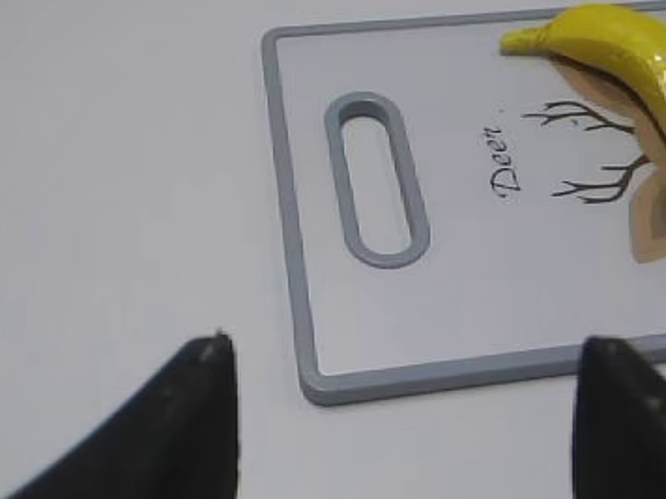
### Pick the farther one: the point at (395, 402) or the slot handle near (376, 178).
The slot handle near (376, 178).

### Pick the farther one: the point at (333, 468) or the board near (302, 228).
The board near (302, 228).

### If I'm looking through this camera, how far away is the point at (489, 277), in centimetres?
40.8 cm.

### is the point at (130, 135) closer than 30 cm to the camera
Nope.

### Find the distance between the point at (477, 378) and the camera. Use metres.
0.382 m.

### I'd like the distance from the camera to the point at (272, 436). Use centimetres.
37.2 cm.

